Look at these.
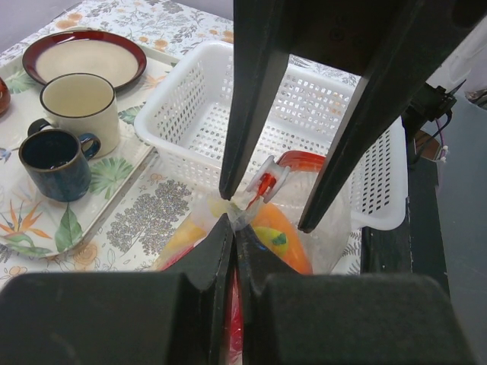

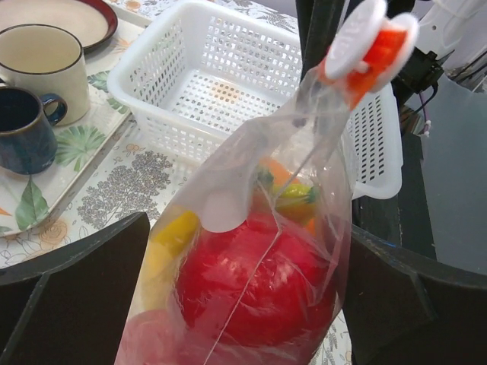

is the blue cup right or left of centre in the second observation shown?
left
